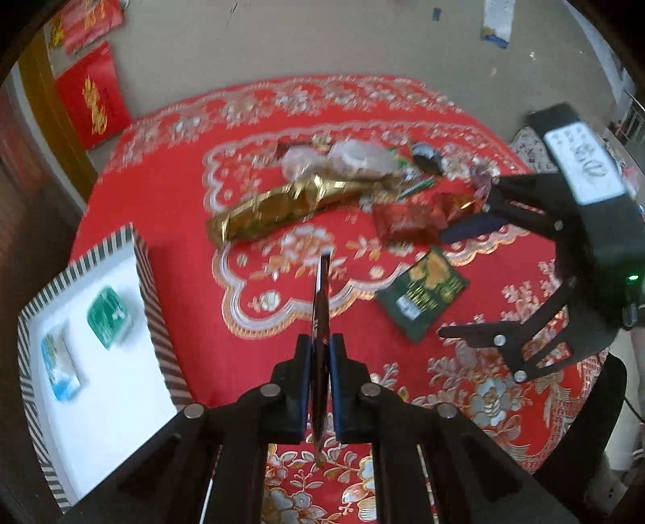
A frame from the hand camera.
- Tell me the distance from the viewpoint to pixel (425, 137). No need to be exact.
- 34 cm.
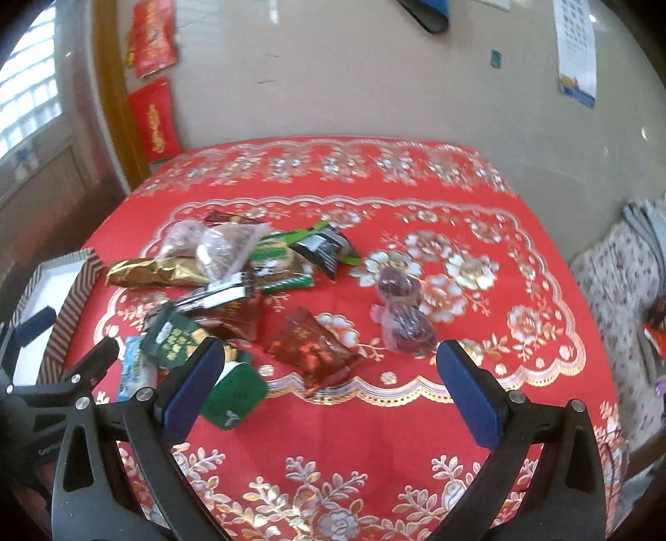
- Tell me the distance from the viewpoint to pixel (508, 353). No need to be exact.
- 18 cm.
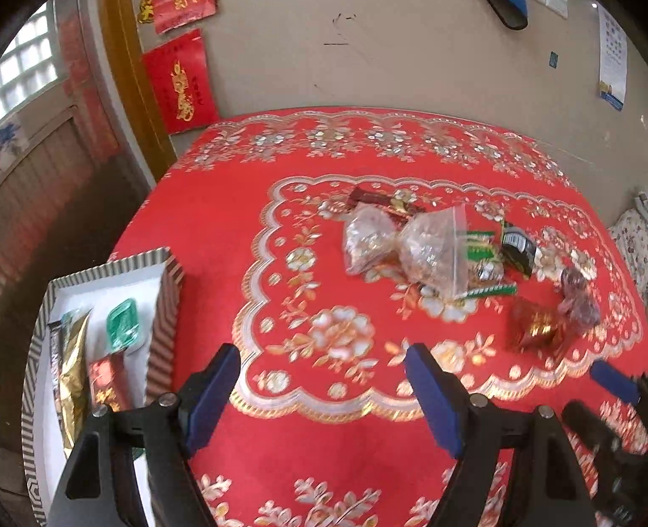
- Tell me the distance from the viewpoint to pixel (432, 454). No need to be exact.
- 13 cm.
